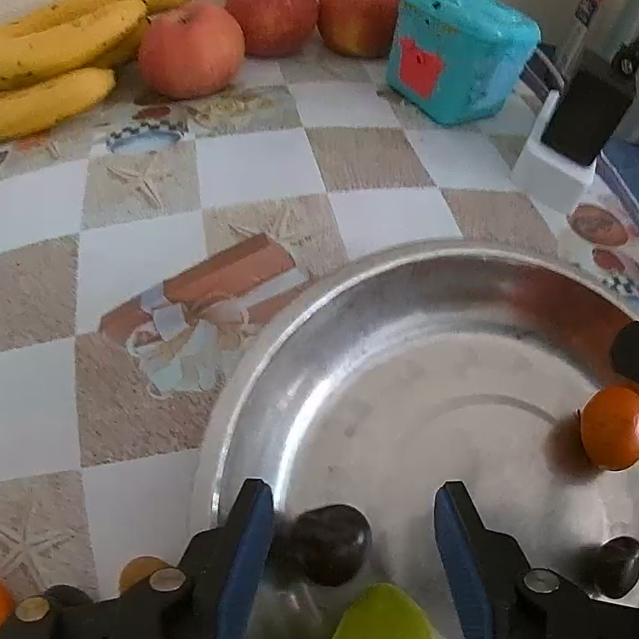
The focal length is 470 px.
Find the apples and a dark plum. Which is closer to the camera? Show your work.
Apples: pixel (191, 50), depth ≈ 22.9 cm
Dark plum: pixel (330, 545), depth ≈ 14.7 cm
Comparison: 14.7 < 22.9
Closer to the camera: dark plum
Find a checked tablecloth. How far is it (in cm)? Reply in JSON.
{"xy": [128, 259], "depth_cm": 20.5}
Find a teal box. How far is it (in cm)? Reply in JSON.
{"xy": [459, 54], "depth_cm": 23.6}
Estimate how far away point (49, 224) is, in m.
0.21
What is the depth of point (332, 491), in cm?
17.4
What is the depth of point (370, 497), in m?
0.18
